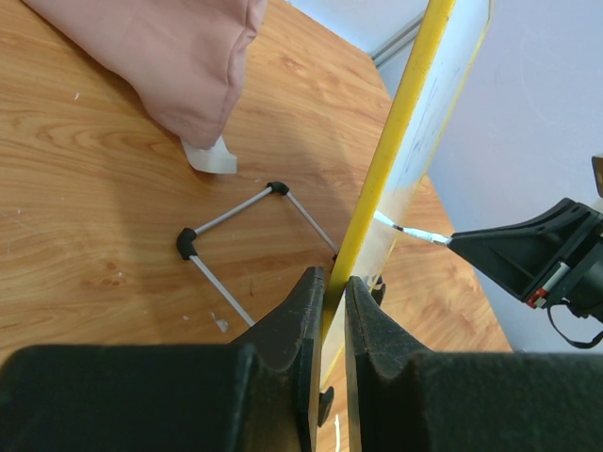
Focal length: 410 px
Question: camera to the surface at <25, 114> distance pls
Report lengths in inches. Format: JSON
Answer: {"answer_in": 10.7}

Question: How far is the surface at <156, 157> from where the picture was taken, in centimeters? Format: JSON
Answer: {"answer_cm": 33.1}

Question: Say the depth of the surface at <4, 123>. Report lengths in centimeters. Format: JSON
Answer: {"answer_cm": 25.9}

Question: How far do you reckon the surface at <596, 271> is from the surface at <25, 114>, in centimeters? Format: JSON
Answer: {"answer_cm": 44.3}

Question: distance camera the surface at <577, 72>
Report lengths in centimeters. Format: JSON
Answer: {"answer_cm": 71.4}

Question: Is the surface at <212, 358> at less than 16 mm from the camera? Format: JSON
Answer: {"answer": false}

